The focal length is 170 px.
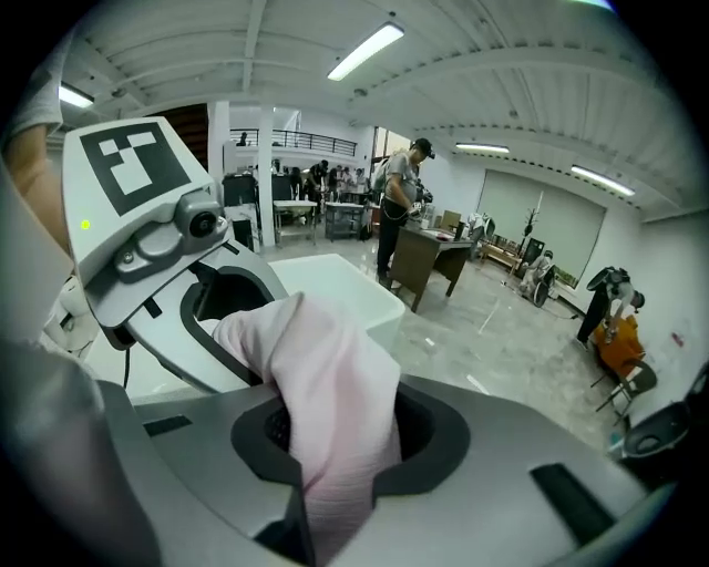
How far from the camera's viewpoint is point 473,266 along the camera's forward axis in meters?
3.311

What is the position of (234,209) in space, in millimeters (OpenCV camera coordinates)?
(-1691, -1155, 2004)

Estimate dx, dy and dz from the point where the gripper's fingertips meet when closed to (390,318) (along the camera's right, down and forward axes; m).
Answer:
(0.169, 0.067, 0.551)

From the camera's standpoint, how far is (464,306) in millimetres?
1854

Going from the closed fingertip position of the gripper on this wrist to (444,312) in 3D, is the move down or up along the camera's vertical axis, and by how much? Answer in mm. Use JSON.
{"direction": "down", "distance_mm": 215}

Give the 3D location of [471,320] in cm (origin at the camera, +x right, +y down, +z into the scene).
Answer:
(136.0, 35.7, 161.6)

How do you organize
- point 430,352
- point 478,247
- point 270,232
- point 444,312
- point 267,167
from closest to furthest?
1. point 430,352
2. point 444,312
3. point 267,167
4. point 270,232
5. point 478,247

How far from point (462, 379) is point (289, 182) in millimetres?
3935

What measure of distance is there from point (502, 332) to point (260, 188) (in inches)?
156.68

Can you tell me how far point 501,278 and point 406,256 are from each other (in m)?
3.060

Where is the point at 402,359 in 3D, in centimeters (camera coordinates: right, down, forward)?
(39.3, 53.1, 116.7)

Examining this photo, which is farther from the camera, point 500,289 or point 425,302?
point 500,289

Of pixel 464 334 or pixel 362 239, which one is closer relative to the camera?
pixel 464 334

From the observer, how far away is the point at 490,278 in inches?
109.90

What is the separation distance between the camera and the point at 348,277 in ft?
3.458

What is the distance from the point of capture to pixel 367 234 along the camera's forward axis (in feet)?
12.040

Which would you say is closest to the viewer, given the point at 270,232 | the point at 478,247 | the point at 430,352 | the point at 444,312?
the point at 430,352

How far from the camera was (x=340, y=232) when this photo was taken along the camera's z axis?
3506 mm

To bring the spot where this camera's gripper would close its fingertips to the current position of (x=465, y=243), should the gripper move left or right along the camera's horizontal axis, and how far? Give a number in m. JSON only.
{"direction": "right", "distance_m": 1.219}

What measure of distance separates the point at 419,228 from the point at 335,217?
6.851 feet

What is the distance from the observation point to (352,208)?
10.935 ft

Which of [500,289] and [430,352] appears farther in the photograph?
[500,289]

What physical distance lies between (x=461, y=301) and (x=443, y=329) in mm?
752

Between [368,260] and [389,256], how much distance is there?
683 millimetres

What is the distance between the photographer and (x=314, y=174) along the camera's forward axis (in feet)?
12.229

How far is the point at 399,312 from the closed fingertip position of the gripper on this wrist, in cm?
62.8

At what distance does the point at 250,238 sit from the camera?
7.635ft
